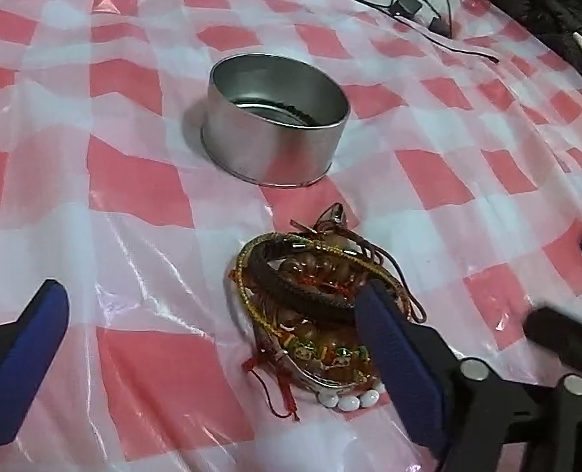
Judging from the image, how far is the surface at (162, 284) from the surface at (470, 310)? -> about 0.182 meters
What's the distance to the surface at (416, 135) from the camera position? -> about 0.326 meters
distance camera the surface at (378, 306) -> about 0.109 meters
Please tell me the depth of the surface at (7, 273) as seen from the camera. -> about 0.143 meters
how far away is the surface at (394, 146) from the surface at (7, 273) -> about 0.274 meters
